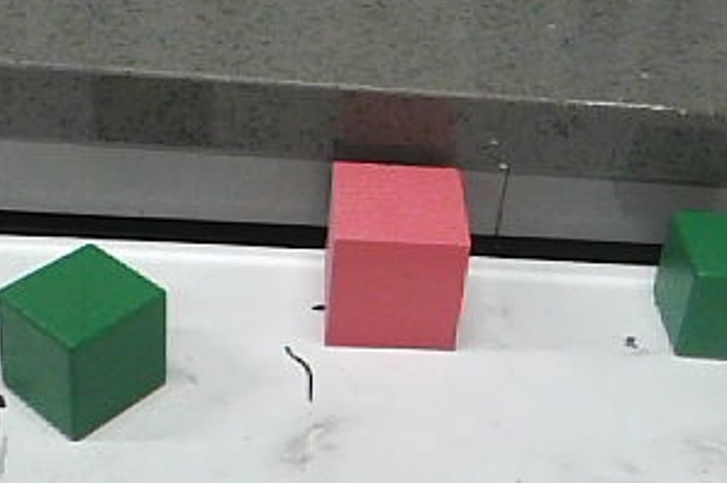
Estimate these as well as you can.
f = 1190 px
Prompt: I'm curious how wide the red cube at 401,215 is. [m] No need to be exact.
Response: About 0.06 m, judging by the image.

